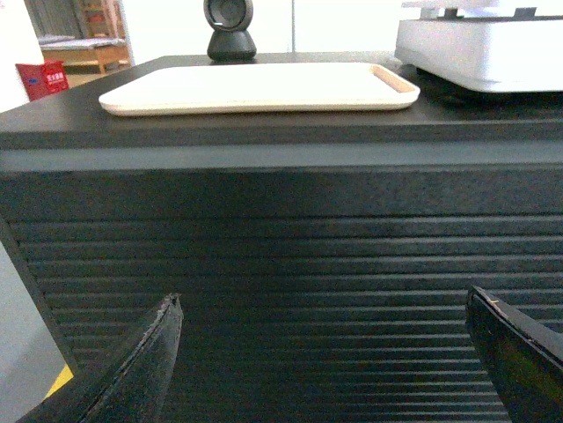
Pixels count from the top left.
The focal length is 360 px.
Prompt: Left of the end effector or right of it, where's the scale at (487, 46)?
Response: right

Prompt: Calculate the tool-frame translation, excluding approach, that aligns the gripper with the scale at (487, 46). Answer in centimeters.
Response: right by 15.6 and up by 4.6

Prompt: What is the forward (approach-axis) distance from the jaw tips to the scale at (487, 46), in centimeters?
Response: 24.5

